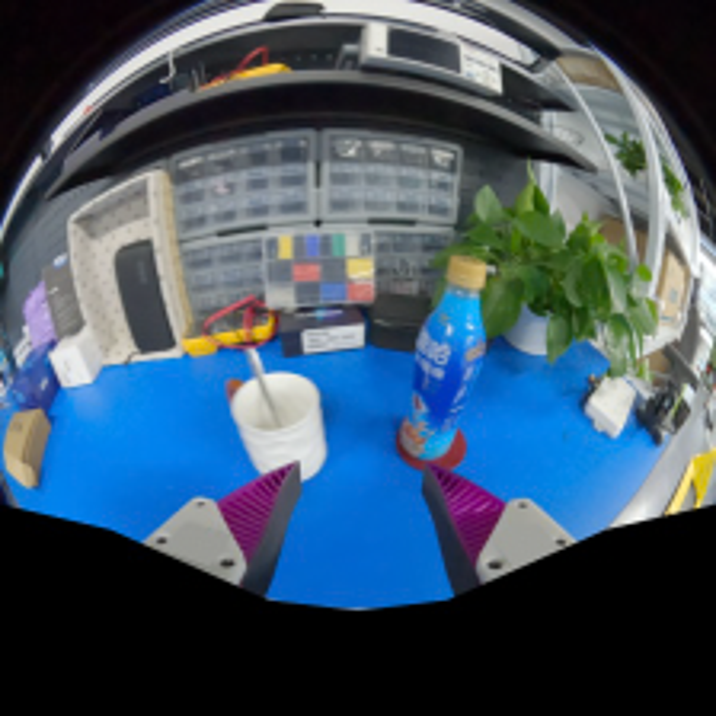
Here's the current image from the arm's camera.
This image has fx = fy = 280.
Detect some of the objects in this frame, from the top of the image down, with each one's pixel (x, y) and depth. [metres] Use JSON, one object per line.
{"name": "black small box", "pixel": [394, 321], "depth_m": 0.443}
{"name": "black small box", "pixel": [311, 330], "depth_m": 0.442}
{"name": "blue bottle", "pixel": [452, 340], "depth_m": 0.200}
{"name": "white mug", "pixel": [302, 433], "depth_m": 0.234}
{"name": "red coaster", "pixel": [458, 449], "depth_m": 0.309}

